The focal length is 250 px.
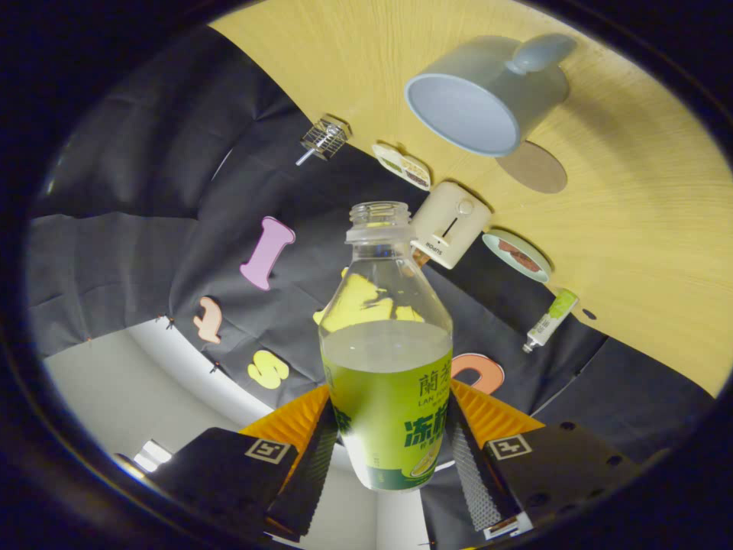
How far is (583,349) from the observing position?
654mm

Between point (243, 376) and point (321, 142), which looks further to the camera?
point (243, 376)

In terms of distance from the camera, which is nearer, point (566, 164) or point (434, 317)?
point (434, 317)

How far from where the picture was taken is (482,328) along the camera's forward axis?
0.764 m

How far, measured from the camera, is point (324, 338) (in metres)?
0.102

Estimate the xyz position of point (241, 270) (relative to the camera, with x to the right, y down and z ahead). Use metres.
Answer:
(-0.527, -0.026, 0.940)

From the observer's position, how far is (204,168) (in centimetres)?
72.7

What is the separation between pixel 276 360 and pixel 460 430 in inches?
43.56

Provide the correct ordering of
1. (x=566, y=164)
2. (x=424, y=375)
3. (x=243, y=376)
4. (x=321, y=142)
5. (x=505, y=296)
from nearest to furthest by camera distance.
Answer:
1. (x=424, y=375)
2. (x=566, y=164)
3. (x=321, y=142)
4. (x=505, y=296)
5. (x=243, y=376)

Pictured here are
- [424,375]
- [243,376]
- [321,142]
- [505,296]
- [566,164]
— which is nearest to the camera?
[424,375]

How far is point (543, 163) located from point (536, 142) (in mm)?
41

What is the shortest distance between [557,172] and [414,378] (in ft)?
1.096

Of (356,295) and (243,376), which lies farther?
(243,376)

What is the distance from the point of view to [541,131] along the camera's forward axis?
175 mm

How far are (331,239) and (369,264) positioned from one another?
734 mm

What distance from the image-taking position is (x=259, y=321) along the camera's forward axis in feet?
3.278

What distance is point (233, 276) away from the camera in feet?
3.150

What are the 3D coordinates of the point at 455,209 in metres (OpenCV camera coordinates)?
(0.159, -0.138, 0.413)

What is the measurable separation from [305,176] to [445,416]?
86.5 cm

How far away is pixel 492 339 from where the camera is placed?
0.763 meters

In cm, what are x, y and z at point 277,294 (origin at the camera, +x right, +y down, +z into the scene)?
(-35.6, 8.6, 93.5)

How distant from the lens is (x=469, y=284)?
2.422 feet

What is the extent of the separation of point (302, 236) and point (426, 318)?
31.54 inches
